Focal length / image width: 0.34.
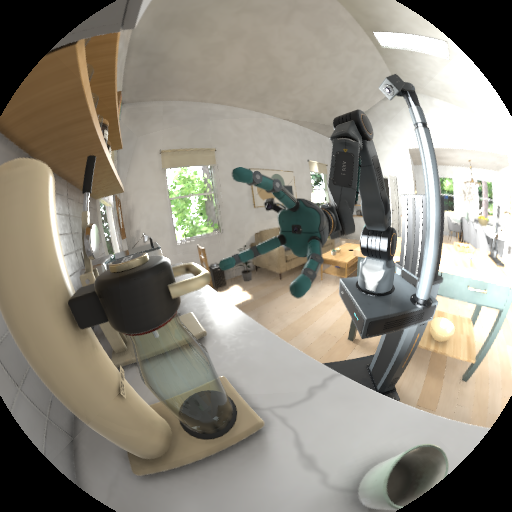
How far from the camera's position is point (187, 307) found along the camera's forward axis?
0.61 m

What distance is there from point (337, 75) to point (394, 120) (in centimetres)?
238.7

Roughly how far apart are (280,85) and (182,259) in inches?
161.66

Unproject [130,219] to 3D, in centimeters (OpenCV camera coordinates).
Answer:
(-194.4, -56.5, 219.8)

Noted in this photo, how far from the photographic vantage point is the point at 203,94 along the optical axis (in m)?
2.23

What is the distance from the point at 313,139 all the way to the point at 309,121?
2.086 ft

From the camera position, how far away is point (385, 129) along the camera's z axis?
330.8 centimetres

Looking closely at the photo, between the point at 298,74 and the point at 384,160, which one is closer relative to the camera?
the point at 298,74

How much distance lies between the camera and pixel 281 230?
0.958ft

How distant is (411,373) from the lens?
2.533ft

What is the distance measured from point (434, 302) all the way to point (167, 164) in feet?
10.89

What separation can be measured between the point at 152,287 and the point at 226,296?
8.768 ft

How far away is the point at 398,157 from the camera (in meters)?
3.38

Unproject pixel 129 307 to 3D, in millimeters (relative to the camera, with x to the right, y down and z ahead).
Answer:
(-93, 38, 102)

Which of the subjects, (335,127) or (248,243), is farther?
(248,243)

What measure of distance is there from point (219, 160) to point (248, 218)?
1294 mm

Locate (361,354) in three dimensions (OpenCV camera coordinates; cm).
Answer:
(92.8, 86.7, 118.0)

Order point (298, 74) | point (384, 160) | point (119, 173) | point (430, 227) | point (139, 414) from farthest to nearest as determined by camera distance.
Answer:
point (384, 160), point (298, 74), point (119, 173), point (430, 227), point (139, 414)

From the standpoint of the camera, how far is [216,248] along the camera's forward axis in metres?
3.17

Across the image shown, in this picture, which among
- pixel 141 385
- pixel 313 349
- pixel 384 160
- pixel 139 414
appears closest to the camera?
pixel 139 414

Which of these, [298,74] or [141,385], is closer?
[141,385]

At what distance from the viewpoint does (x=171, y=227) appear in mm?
2625

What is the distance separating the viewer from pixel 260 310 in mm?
2194
